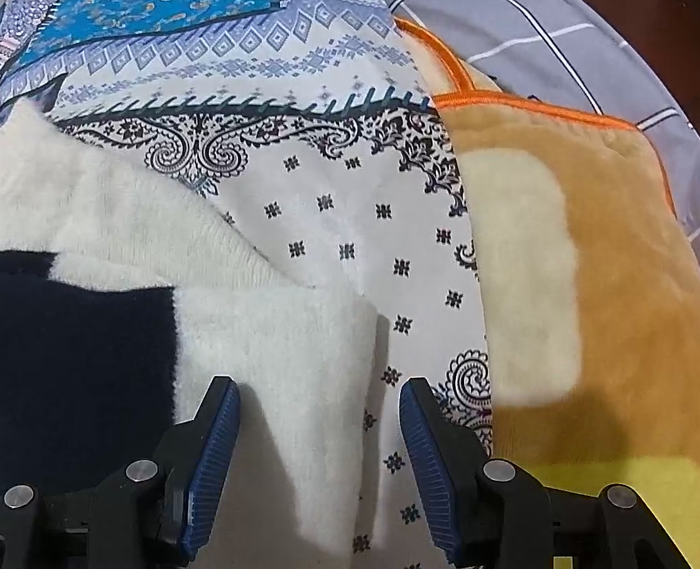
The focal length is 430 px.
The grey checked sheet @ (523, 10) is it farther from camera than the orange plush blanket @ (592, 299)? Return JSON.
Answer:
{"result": true}
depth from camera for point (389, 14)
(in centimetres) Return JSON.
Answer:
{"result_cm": 24}
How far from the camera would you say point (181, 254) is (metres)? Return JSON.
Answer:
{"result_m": 0.15}
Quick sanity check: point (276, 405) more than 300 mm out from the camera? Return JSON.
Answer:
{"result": false}
